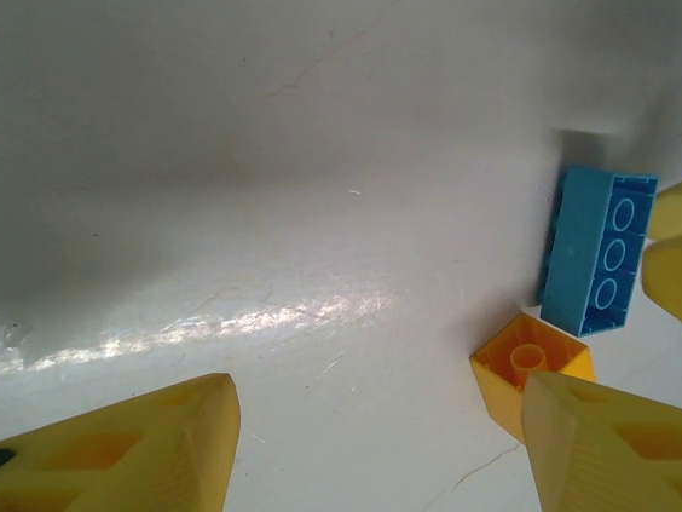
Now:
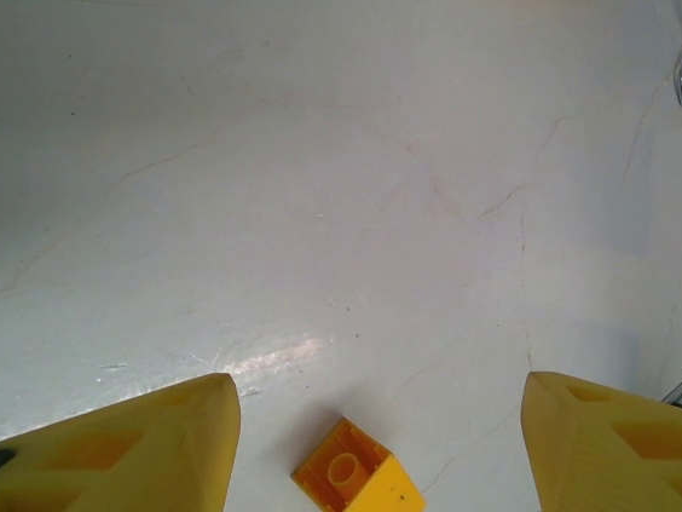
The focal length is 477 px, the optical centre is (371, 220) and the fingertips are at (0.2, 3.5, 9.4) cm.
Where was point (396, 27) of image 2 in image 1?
out of view
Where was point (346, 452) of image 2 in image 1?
[530, 343]
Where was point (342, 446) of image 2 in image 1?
[523, 338]
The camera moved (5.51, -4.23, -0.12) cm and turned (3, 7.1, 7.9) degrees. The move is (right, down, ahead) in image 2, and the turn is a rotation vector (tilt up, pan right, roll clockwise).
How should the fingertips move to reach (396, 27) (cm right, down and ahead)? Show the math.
Same point in image 1: out of view, so can't triangulate
Estimated depth ≈ 19.5 cm
Right of the camera = (x - centre x) × depth / focal length = (396 - 371) × 19.5 / 477 = 1.0 cm
Down from the camera = (y - centre y) × depth / focal length = (27 - 220) × 19.5 / 477 = -7.9 cm
Offset = (right, down, depth) - fingertips = (1.0, -7.9, 19.5) - (0.2, 3.5, 9.4) = (0.8, -11.4, 10.1) cm
Would closing now pinch that exact spot? no
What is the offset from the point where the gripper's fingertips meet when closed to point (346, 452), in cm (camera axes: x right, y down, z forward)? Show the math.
Same point in image 1: (530, 343)
Lens distortion: small
With the camera's turn undone = (530, 343) rotated by (-3, -7.1, -7.9) degrees = (485, 346)
Disparity in x = 485 - 346 = 139 px
Pixels from centre = 485 - 371 = 114 px
Depth = (focal length × move right - pixels from centre × move ahead) / disparity = (477 × 5.51 - 114 × (-0.12)) / 139 = (2628.27 - (-13.68)) / 139 = 2641.95 / 139 = 19.0 cm
Right of the camera = (x - centre x) × depth / focal length = (346 - 371) × 19.0 / 477 = -1.0 cm
Down from the camera = (y - centre y) × depth / focal length = (452 - 220) × 19.0 / 477 = 9.2 cm
Offset = (right, down, depth) - fingertips = (-1.0, 9.2, 19.0) - (0.2, 3.5, 9.4) = (-1.2, 5.7, 9.6) cm
Would closing now pinch that exact spot? no
